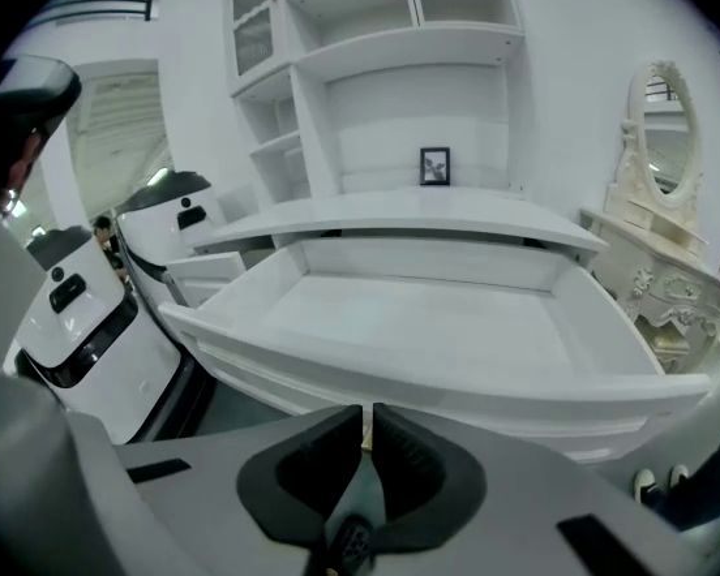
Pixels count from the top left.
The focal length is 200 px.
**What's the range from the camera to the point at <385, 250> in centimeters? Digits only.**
38.6

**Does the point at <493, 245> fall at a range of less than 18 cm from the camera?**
No.

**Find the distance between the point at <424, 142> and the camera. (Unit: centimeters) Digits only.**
69.4

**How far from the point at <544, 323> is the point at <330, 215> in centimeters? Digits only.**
42.9

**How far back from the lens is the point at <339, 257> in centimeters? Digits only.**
43.5

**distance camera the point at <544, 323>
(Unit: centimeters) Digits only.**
24.5

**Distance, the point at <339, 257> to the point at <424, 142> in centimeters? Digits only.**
66.0

